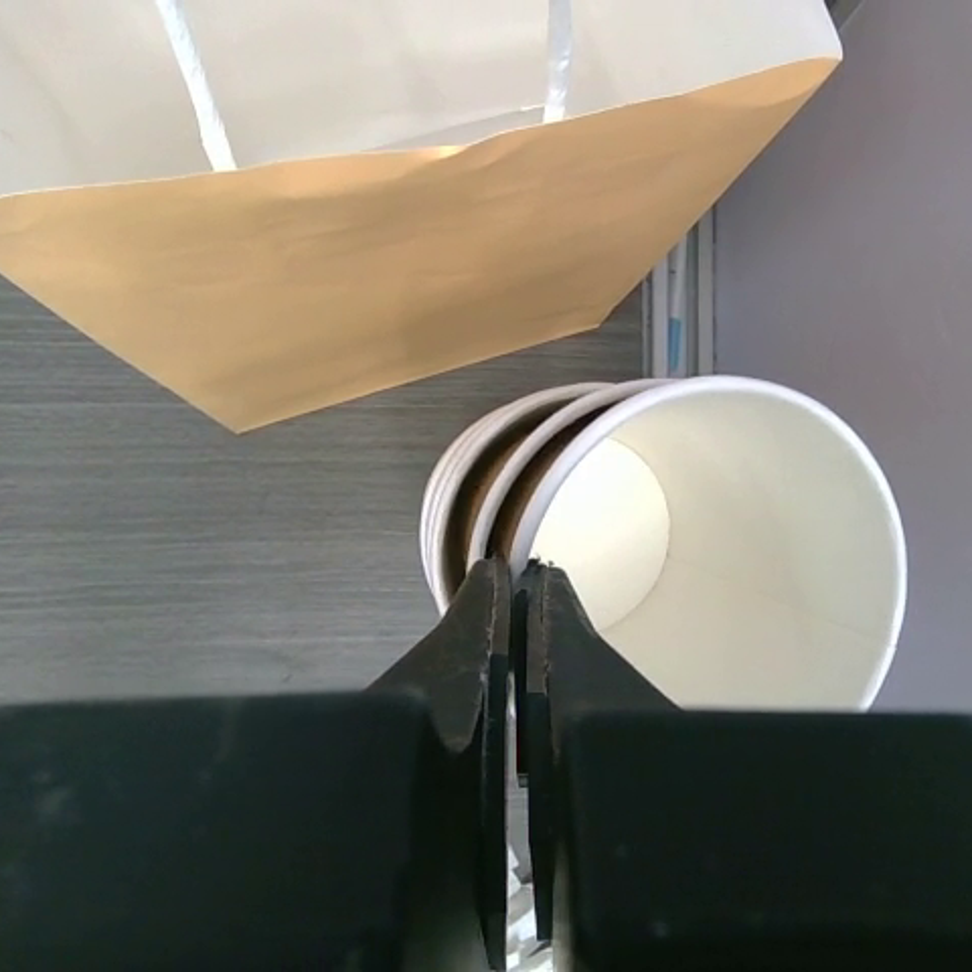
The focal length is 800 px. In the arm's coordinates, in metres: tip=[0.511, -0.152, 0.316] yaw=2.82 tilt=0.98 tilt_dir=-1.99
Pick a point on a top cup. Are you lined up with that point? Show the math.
Top cup: pixel (760, 547)
Going straight down, the gripper lands at: (455, 571)
Error right in the image ≈ 0.063 m
Error up in the image ≈ 0.007 m
Image right, in the arm's axes = (cos(yaw), sin(yaw)) = (cos(2.82), sin(2.82)) = (-0.949, 0.316)
Image up, in the arm's axes = (-sin(yaw), cos(yaw)) = (-0.316, -0.949)
Move = error right × image right + error up × image up = 0.063 × (-0.949, 0.316) + 0.007 × (-0.316, -0.949) = (-0.062, 0.013) m
Goal = tip + move = (0.511, -0.152) + (-0.062, 0.013) = (0.449, -0.139) m
Length of the move = √((-0.062)² + 0.013²) = 0.063 m
Lined up (within 0.02 m)? 0.063 ≥ 0.02, so no
